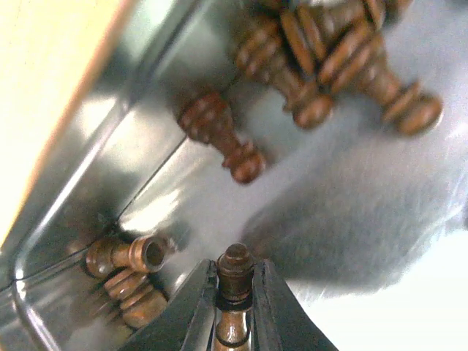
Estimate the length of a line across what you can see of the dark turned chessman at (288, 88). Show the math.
Actual size ≈ 2.9 cm
Opposite edges: (245, 27), (315, 126)
Size in the image = √((315 - 245)² + (126 - 27)²) = 121 px
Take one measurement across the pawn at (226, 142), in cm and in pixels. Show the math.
Actual size ≈ 2.8 cm
Opposite edges: (193, 102), (255, 177)
Size in the image = √((255 - 193)² + (177 - 102)²) = 97 px
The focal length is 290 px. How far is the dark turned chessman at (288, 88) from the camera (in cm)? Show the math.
Distance from the camera = focal length · actual size / size in the image = 290 · 2.9 / 121 = 7.0 cm
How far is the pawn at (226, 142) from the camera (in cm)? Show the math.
Distance from the camera = focal length · actual size / size in the image = 290 · 2.8 / 97 = 8.4 cm
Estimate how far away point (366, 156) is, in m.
0.080
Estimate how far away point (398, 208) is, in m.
0.079
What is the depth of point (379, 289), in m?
0.086
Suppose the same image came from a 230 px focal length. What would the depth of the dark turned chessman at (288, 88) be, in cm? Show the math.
Distance from the camera = focal length · actual size / size in the image = 230 · 2.9 / 121 = 5.5 cm
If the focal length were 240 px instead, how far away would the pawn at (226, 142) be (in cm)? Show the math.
Distance from the camera = focal length · actual size / size in the image = 240 · 2.8 / 97 = 6.9 cm
